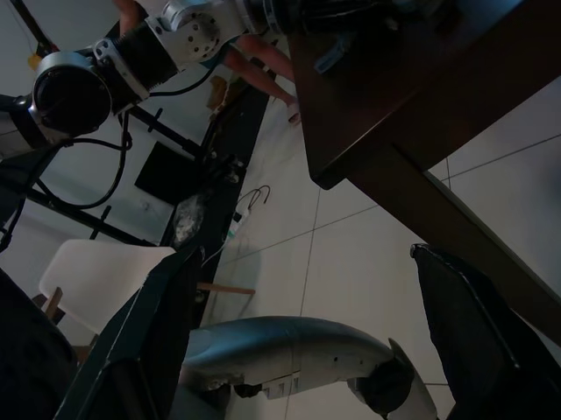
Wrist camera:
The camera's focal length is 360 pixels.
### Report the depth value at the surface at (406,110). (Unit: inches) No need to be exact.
9 in.

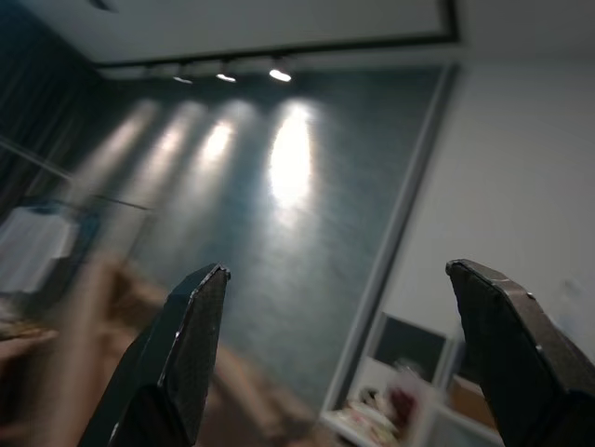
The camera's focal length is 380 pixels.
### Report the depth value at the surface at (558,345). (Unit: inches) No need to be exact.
3 in.

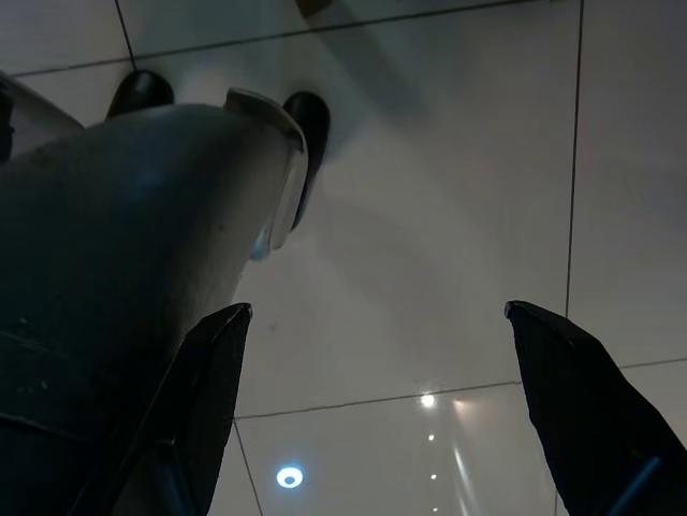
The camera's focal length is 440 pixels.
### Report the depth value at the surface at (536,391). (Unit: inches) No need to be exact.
4 in.

